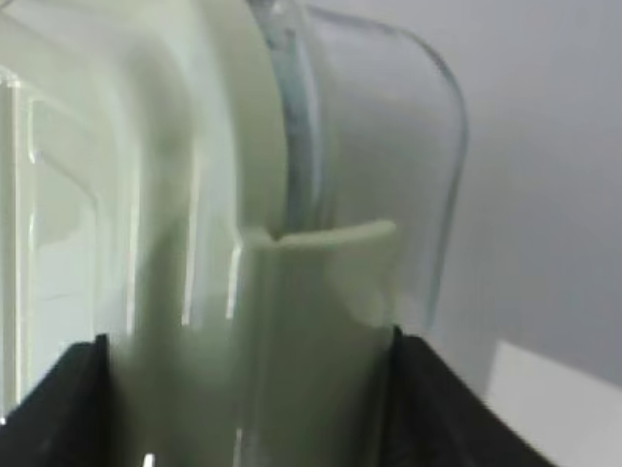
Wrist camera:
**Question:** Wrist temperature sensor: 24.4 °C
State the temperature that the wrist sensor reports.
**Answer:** 24.4 °C

**Question:** Which is farther out, the spot at (x=550, y=304) or the spot at (x=300, y=173)? Reply in plain English.
**Answer:** The more distant is the spot at (x=550, y=304).

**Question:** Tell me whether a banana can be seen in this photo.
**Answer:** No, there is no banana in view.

**Question:** From the spot at (x=169, y=188), how far is the spot at (x=176, y=459)? I need it in cm. Reply in plain English.
**Answer:** That's roughly 3.6cm.

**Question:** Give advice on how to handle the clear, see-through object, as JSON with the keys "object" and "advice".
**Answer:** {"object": "clear, see-through object", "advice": "Grip it gently and evenly, in case it is brittle, and watch its edges closely since it is hard to see against the pale surface."}

**Question:** How far into the scene is the spot at (x=169, y=188), counting from the camera? I need it in cm. Reply in plain English.
**Answer:** 9.2cm or so.

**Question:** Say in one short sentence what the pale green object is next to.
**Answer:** The pale green object is next to a clear, see-through object.

